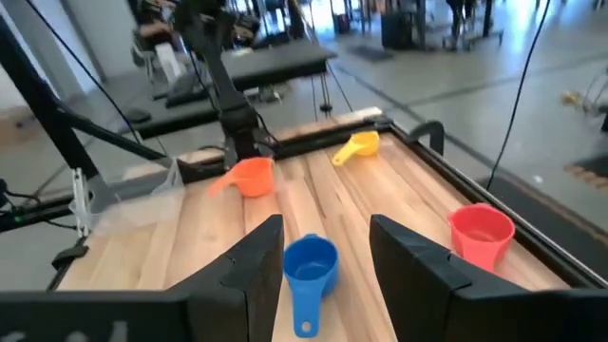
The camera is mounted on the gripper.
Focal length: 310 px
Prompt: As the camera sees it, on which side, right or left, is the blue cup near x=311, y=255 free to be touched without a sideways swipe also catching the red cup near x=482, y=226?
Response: Left.

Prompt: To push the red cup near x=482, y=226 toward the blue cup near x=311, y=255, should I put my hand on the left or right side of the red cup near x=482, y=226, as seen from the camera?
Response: Right.

